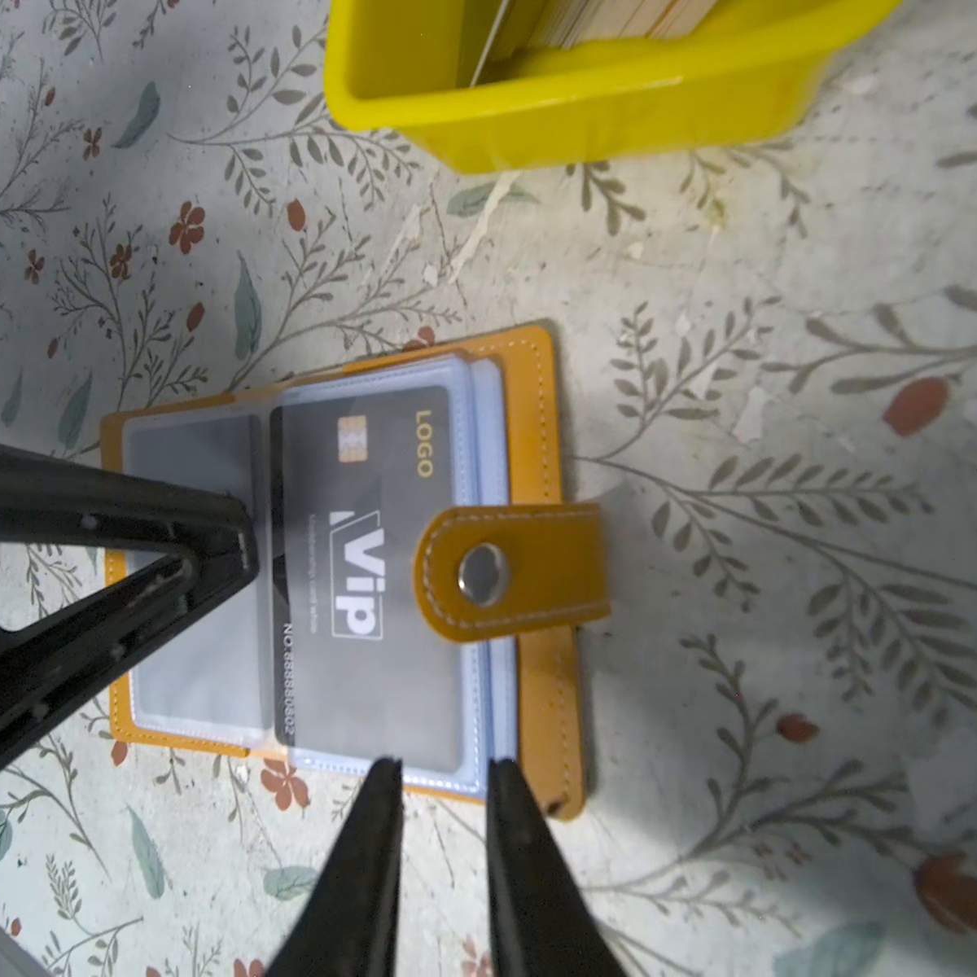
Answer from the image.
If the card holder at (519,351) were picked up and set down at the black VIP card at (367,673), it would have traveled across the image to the left.
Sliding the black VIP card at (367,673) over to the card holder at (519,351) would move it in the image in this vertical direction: up.
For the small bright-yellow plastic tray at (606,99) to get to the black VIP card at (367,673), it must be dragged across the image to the left.
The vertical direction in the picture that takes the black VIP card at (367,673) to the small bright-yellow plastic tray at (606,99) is up.
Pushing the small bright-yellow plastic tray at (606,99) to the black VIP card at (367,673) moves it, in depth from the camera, farther
